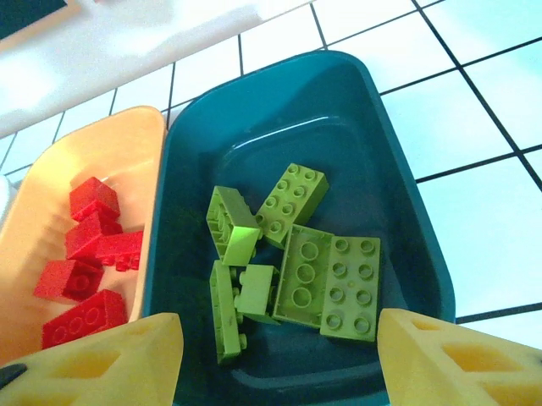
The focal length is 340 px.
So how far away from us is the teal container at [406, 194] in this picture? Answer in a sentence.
Its depth is about 17.6 centimeters.
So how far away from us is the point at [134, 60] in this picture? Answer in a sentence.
Its depth is about 46.8 centimeters.
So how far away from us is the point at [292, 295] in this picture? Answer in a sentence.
Its depth is about 21.3 centimeters.
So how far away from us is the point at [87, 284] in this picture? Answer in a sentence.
Its depth is about 29.3 centimeters.
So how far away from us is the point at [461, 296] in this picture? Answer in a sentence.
Its depth is about 19.9 centimeters.
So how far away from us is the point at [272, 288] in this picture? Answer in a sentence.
Its depth is about 21.6 centimeters.
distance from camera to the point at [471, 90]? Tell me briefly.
26.9 centimeters, roughly.
